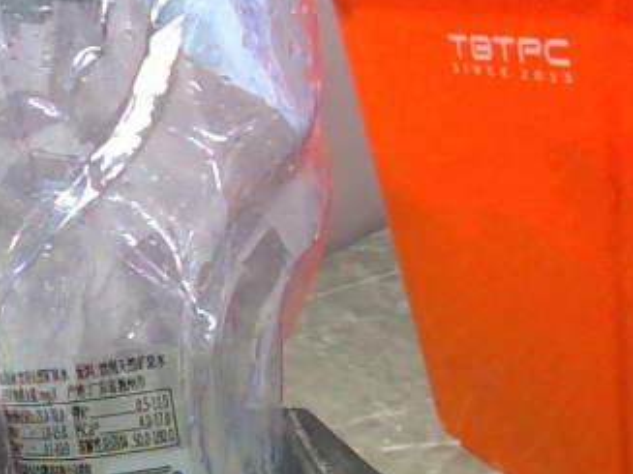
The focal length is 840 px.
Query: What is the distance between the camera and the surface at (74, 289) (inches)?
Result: Roughly 4.2 in.
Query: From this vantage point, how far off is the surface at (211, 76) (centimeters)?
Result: It's roughly 11.5 cm from the lens.
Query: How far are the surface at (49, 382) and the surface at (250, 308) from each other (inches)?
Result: Close to 1.1 in.
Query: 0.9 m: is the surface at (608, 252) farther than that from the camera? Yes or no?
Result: no
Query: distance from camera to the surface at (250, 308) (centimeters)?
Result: Approximately 11.4 cm.
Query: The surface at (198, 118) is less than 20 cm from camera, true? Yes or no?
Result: yes
